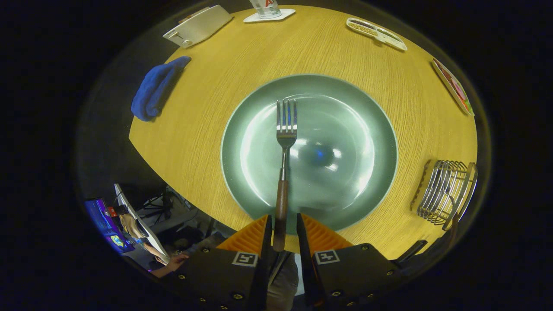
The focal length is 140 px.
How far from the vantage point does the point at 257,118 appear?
0.163 m

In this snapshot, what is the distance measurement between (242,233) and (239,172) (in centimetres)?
8.5

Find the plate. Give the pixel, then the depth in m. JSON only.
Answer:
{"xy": [371, 181], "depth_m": 0.142}

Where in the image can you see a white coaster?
[276, 15]

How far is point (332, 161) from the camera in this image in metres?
0.155

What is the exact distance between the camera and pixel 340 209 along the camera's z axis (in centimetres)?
15.0

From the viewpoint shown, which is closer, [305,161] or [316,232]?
[316,232]

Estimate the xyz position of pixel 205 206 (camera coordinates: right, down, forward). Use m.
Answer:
(-0.121, 0.085, 0.196)

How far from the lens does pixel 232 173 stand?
0.517 ft

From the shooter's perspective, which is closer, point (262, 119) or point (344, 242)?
point (344, 242)

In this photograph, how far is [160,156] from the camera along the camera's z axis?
0.735 feet

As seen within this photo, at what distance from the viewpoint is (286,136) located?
0.528 feet

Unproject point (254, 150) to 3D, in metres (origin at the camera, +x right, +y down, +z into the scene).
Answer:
(-0.031, -0.014, 0.170)

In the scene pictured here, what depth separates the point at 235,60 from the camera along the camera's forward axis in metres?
0.187

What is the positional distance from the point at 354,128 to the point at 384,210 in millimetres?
134

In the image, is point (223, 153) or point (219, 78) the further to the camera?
point (219, 78)

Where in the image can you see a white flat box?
(198, 25)

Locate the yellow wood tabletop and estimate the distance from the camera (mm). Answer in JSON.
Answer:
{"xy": [208, 129], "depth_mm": 195}

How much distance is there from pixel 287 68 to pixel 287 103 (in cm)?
8.0

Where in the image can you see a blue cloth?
(155, 88)

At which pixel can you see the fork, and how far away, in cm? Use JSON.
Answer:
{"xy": [282, 172], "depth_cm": 15.5}

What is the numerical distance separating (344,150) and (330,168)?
0.096ft

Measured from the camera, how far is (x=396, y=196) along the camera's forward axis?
14.0cm
